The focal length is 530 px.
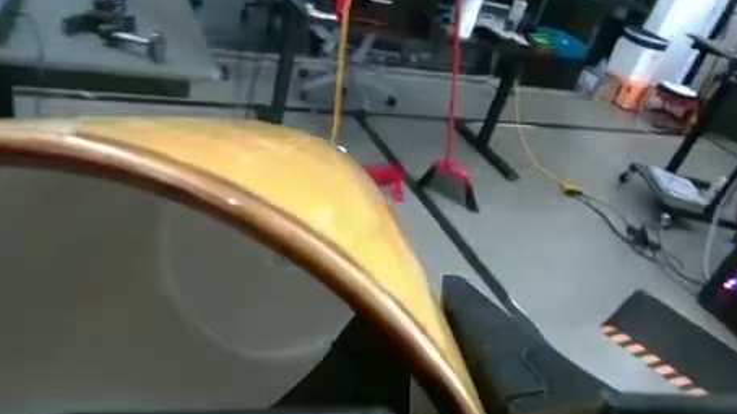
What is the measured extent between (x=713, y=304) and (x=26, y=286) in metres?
3.008

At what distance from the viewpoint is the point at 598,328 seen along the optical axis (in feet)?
7.134

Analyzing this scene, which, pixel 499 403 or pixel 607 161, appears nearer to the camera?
pixel 499 403

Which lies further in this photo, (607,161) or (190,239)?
(607,161)

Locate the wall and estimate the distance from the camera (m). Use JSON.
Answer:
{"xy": [682, 0], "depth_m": 4.520}

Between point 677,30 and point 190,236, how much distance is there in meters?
5.515

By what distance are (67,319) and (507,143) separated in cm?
362.4

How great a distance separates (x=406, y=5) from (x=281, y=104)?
0.876 metres

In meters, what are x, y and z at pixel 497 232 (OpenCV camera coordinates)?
(0.640, 0.129, 2.606)

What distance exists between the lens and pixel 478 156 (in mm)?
3306

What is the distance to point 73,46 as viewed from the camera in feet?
2.552

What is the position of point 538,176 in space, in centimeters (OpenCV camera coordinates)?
(106.6, -19.3, 329.8)

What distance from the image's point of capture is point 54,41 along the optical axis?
76.9 centimetres

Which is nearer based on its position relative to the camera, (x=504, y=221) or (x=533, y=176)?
(x=504, y=221)

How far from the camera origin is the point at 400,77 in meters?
4.073

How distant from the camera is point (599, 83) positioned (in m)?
5.034

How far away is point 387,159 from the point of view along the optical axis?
295.7 cm

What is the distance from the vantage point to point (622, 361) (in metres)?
2.034
